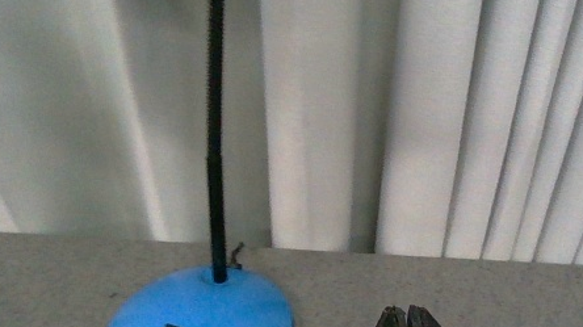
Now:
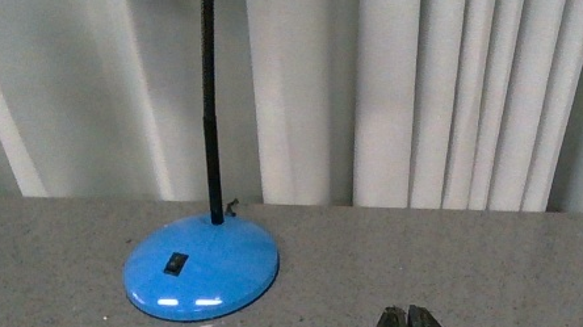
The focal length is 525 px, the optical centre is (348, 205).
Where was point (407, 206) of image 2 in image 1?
[442, 255]
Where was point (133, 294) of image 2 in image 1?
out of view
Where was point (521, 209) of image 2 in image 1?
[574, 262]
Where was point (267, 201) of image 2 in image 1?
[278, 245]
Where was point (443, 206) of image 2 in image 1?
[483, 256]
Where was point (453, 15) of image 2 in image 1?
[519, 38]
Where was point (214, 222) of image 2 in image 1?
[216, 280]
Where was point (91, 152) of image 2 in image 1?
[71, 182]
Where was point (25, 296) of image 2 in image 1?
out of view
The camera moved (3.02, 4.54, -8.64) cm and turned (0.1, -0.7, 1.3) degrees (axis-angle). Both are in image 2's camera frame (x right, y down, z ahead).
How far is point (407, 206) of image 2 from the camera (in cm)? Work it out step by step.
Match in image 1: (442, 255)
Lens distortion: small
With the camera's turn undone = (442, 255) rotated by (-0.1, 0.7, -1.3) degrees = (450, 254)
Disparity in y = 254 - 206 = 48 px
Pixels from centre = 254 - 205 = 49 px
Depth = (focal length × move down - pixels from centre × move ahead) / disparity = (525 × 4.54 - 49 × (-8.64)) / 48 = (2383.5 - (-423.36)) / 48 = 2806.86 / 48 = 58.5 cm
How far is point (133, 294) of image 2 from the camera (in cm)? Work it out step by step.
Match in image 1: out of view, so can't triangulate
Estimated depth ≈ 44.7 cm
